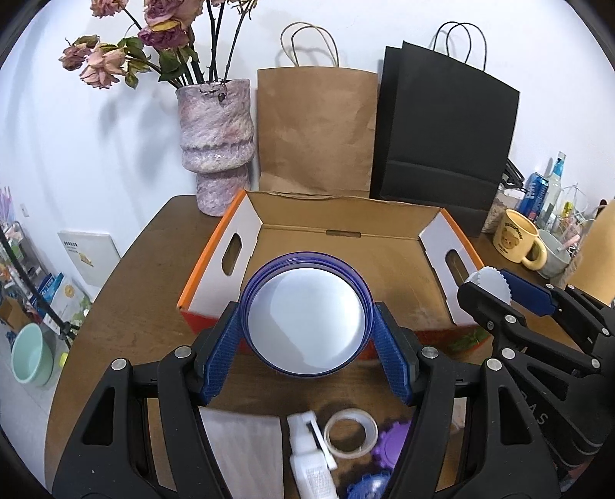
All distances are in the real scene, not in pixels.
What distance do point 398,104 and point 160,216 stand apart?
1.531ft

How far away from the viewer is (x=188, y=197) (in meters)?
0.470

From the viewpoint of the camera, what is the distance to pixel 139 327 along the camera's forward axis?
0.222 metres

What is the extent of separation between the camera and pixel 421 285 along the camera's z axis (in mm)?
300

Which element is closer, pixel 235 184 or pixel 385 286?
pixel 385 286

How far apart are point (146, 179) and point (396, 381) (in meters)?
0.625

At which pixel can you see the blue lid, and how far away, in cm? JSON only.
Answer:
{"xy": [305, 321], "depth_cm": 11.3}

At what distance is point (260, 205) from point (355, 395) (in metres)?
0.293

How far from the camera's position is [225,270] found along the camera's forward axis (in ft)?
0.849

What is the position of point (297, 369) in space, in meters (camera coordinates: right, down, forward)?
(-0.004, 0.059, 0.100)

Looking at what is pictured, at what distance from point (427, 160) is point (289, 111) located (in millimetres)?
240

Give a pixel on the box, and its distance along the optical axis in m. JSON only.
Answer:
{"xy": [346, 245], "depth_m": 0.362}

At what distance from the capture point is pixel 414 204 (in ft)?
1.237

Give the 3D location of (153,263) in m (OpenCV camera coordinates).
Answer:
(-0.232, 0.031, 0.307)

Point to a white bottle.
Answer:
(311, 460)

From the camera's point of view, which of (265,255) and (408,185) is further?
(408,185)

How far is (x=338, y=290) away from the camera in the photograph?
122 mm

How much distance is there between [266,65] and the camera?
13.20 inches

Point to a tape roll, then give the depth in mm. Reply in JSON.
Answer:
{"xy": [349, 434], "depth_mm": 156}

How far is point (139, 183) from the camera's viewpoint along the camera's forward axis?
480 mm

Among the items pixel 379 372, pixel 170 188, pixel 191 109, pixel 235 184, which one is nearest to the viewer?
pixel 379 372
